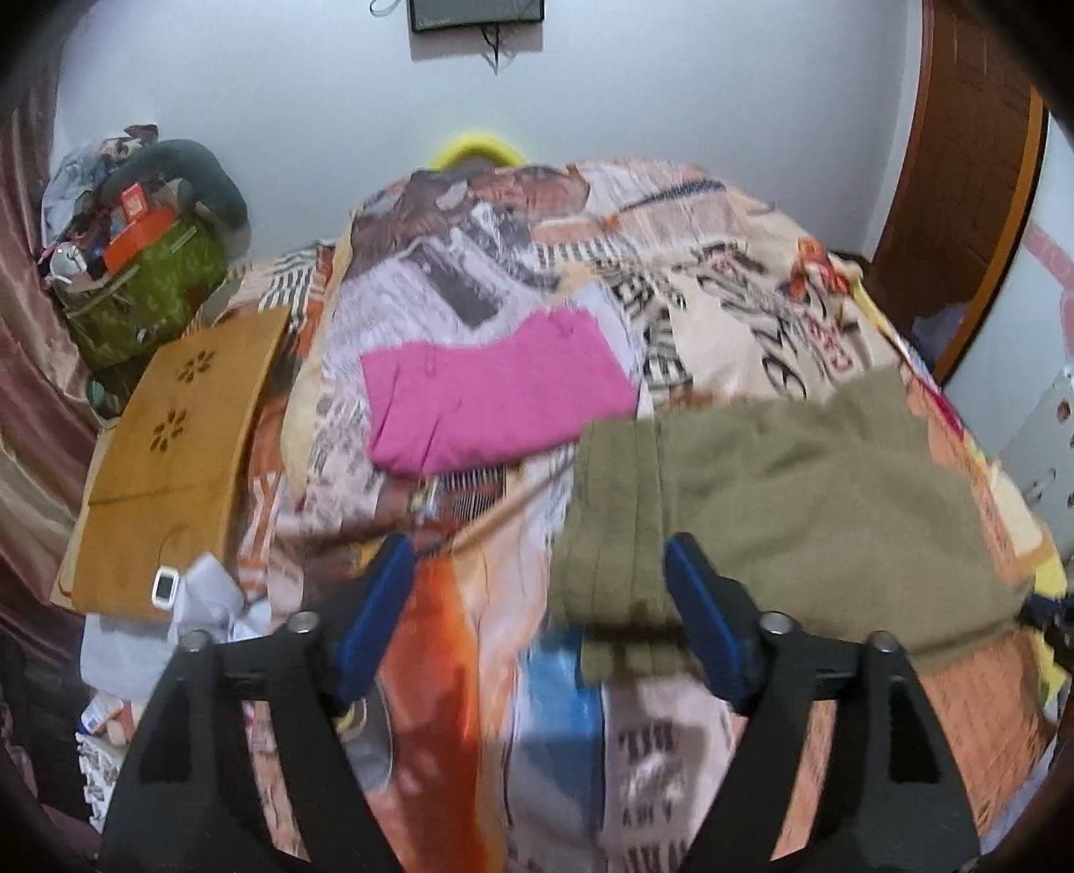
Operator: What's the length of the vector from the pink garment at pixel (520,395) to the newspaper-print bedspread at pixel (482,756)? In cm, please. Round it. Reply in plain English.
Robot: ~30 cm
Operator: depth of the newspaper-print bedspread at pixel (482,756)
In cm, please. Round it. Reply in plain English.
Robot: Around 17 cm.
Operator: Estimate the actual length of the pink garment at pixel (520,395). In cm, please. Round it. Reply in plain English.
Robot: Around 24 cm, longest side.
